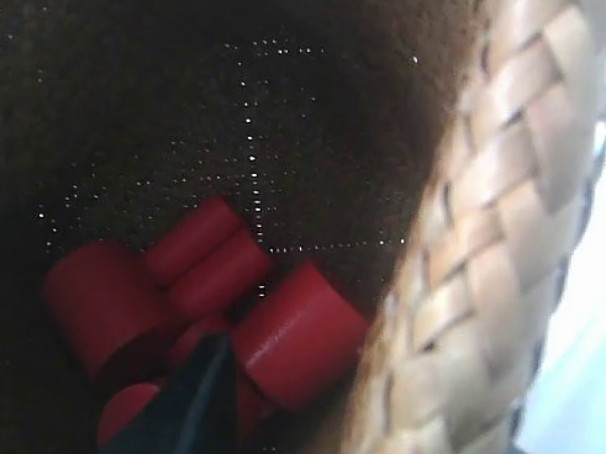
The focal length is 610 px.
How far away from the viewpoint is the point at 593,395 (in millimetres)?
330

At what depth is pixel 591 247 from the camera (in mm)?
369

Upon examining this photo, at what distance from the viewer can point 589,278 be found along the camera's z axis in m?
0.361

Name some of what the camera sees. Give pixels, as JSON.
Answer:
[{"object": "red cylinders", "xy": [299, 327]}]

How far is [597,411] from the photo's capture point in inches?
12.83
